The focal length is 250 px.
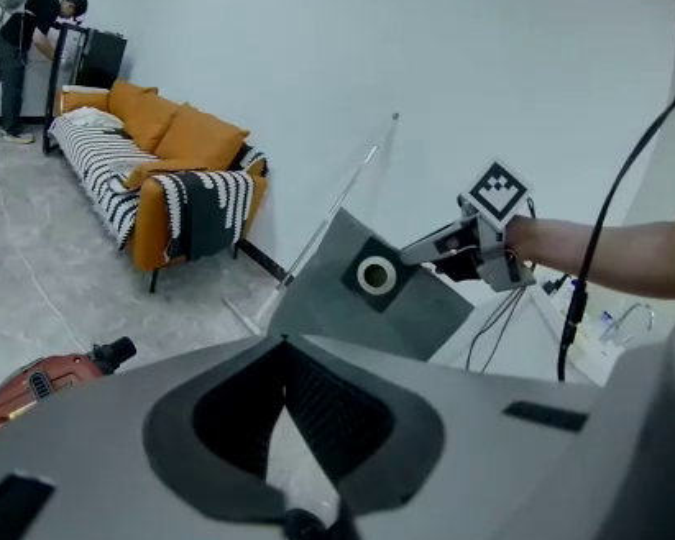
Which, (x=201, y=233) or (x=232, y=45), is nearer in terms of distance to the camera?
(x=201, y=233)

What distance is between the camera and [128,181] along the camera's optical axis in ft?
2.298

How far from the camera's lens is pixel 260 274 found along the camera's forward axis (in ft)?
4.743

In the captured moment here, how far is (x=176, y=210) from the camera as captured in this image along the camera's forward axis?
72.4 cm

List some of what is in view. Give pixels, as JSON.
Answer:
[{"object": "vacuum", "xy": [36, 388]}, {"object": "person", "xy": [41, 43]}]

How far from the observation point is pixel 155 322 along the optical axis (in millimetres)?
847

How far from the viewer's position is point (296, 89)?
1.027 m

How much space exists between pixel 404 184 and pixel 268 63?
0.969 meters

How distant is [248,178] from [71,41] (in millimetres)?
1884

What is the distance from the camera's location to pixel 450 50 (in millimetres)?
791

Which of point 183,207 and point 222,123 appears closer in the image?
point 183,207

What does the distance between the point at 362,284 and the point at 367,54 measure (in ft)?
3.576

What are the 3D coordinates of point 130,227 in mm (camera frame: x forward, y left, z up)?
(692, 741, 127)

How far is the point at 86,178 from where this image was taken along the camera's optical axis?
2.452ft

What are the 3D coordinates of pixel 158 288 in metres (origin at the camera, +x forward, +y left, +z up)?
(0.964, 0.807, -0.117)

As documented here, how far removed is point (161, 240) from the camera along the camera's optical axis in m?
0.778

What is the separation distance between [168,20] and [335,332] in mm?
2423

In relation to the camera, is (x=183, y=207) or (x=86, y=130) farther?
(x=86, y=130)
